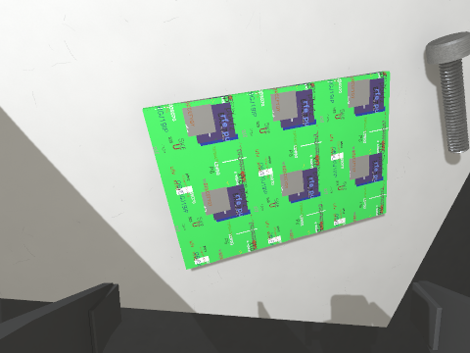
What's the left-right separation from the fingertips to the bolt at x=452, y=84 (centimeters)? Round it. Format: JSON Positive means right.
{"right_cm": 18}
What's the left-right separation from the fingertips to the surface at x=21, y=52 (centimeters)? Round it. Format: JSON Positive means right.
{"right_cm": -17}
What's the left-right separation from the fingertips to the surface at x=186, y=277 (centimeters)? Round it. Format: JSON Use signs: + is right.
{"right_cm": -8}
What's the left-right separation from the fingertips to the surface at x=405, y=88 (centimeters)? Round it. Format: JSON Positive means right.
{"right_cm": 14}
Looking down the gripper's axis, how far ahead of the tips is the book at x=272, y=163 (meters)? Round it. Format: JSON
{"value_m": 0.18}
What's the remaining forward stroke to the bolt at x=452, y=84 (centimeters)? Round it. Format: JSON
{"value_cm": 21}
